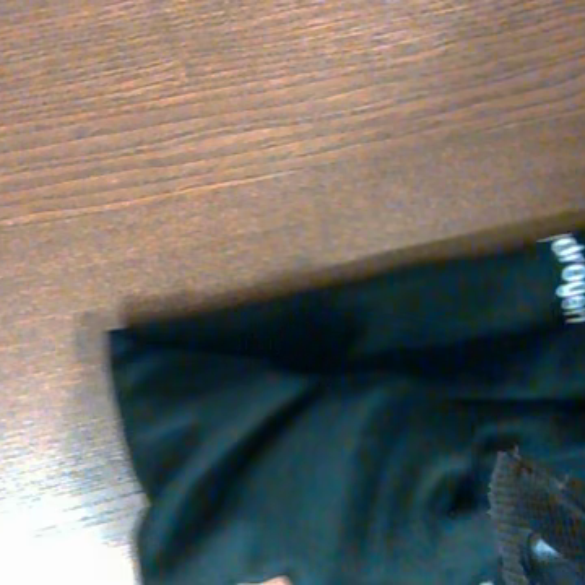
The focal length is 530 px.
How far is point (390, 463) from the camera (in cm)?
25.3
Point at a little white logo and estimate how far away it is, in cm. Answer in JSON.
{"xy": [576, 280], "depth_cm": 26.3}
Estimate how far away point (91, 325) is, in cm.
26.5
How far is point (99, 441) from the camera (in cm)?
27.7
